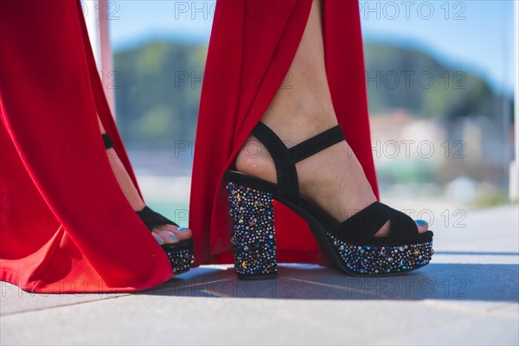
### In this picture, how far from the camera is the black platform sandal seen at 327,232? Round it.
101 centimeters

